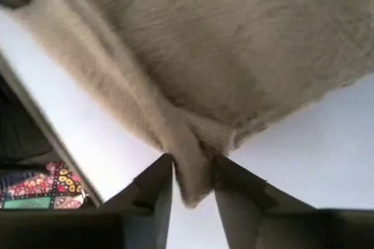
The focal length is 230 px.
the towel at [191, 162] depth from viewpoint = 10.9 cm
